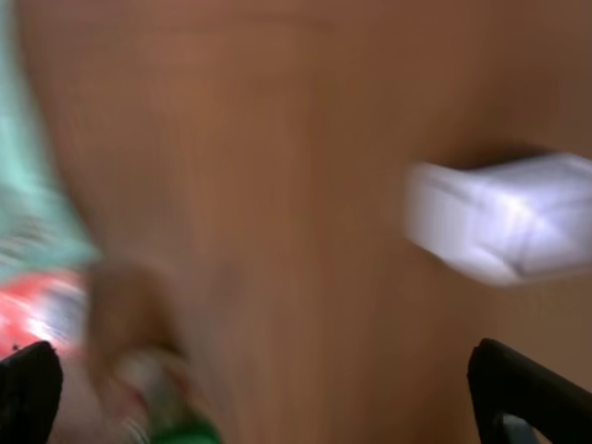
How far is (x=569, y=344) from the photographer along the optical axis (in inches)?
19.71

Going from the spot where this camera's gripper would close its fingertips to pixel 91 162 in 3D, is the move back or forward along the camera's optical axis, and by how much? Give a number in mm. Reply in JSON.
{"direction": "forward", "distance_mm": 114}

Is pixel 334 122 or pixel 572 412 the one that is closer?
pixel 572 412

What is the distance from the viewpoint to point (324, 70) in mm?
268

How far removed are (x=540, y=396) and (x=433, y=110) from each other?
30.2 centimetres

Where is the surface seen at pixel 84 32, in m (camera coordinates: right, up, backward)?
(-0.102, 0.091, -0.184)

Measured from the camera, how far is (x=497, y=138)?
40.9 centimetres

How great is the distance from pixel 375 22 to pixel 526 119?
0.23 m

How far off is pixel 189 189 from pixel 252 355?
168mm

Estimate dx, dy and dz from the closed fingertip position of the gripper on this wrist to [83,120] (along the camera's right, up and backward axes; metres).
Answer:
(-0.102, 0.087, -0.104)

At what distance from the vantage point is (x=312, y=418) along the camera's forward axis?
437mm

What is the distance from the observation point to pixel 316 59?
261 millimetres

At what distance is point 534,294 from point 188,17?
51.0cm

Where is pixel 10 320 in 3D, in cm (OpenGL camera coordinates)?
(-16.1, -5.5, -21.2)

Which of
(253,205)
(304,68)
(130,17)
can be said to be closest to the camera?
(130,17)

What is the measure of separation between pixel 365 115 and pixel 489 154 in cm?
17.7

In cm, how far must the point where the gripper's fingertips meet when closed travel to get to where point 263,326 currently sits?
24.7

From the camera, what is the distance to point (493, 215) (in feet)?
1.11

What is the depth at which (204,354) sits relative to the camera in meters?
0.31

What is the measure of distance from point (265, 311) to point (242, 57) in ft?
0.64

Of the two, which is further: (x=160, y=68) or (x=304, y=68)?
(x=304, y=68)

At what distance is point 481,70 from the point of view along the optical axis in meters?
0.35

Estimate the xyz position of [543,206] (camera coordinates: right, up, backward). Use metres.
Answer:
(0.205, 0.013, -0.347)

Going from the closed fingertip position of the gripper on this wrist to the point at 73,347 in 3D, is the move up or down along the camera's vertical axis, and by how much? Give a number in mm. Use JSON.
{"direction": "down", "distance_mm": 47}

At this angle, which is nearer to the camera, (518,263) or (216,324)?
(216,324)

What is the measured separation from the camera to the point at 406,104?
32.2cm

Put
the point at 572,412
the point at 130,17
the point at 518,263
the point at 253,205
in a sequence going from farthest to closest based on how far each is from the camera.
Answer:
1. the point at 518,263
2. the point at 253,205
3. the point at 130,17
4. the point at 572,412
